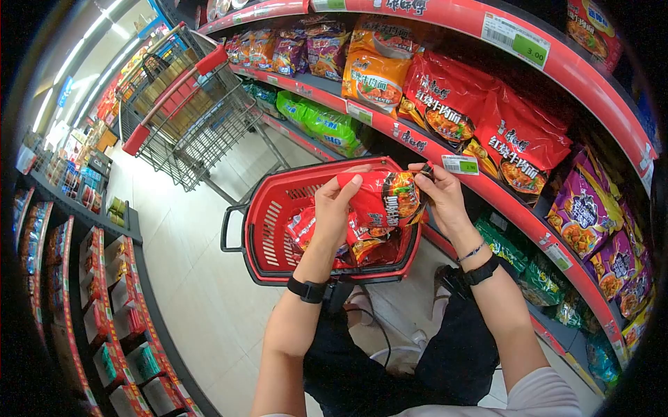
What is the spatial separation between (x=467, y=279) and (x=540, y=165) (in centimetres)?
23.6

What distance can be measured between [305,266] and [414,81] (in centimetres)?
40.0

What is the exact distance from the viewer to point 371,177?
310 millimetres

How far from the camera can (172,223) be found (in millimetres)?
1082

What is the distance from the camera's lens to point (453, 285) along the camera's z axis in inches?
12.26

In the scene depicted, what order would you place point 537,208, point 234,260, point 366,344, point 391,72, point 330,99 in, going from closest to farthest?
point 537,208 → point 391,72 → point 330,99 → point 366,344 → point 234,260

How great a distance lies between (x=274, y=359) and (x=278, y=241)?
0.455m

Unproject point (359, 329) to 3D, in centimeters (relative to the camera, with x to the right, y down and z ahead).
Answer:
(6.8, 44.8, 69.8)

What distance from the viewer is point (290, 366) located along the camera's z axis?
0.272 meters

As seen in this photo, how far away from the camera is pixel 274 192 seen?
634 mm

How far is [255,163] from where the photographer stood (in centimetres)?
111.7

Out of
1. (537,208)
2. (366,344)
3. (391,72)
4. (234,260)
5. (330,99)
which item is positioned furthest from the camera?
(234,260)

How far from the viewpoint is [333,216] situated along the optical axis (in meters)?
0.309

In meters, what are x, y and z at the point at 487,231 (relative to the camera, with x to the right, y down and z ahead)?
(0.379, 0.060, 0.462)

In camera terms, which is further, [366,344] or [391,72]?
[366,344]

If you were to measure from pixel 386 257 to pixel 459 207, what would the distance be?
14.27 inches

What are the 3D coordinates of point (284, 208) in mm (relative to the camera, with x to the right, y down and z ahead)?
(-195, 1, 721)

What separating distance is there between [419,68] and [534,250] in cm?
51.9

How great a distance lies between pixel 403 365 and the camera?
46.3cm

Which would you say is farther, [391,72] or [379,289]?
[379,289]

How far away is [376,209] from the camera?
0.353 m

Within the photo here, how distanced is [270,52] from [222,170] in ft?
2.428
